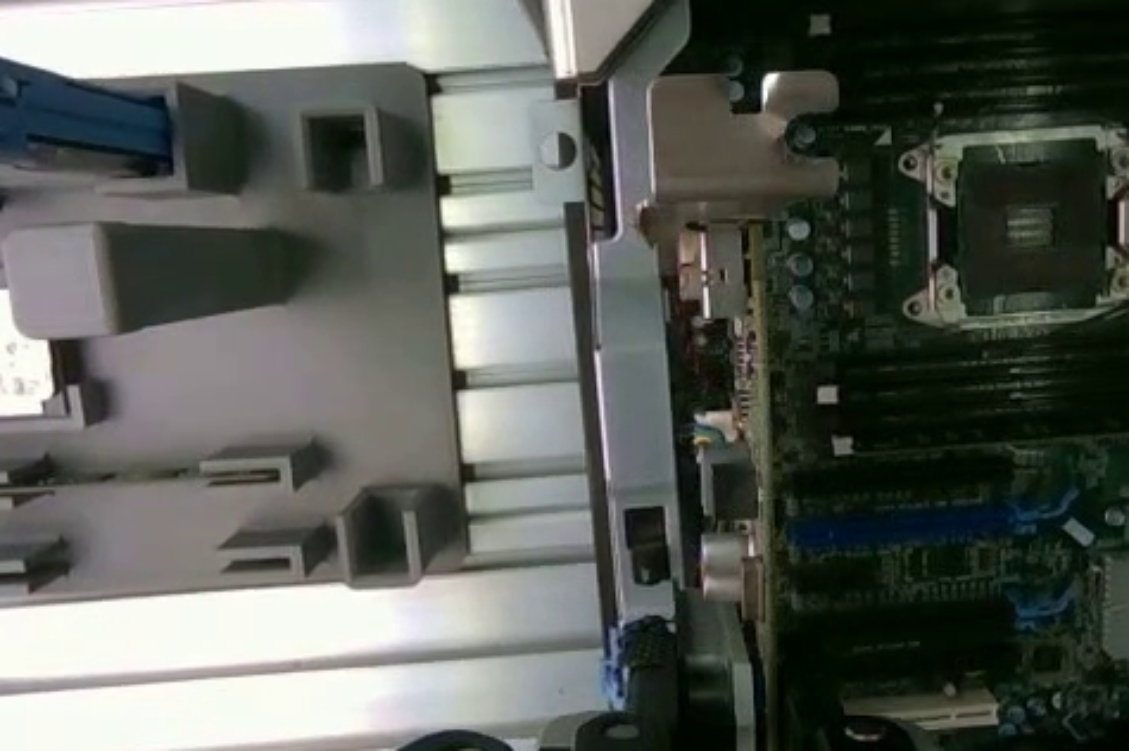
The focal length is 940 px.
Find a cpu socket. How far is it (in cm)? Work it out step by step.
Position in the image: (1030, 207)
Edges: (1019, 131), (1026, 321)
Size in the image = √((1026 - 1019)² + (321 - 131)²) = 190 px
Physical size ≈ 7.3 cm
Depth = focal length × physical size / size in the image = 940 × 7.3 / 190 = 36.1 cm
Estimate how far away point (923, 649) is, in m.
0.392
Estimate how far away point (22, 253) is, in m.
0.233
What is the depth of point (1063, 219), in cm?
36.3
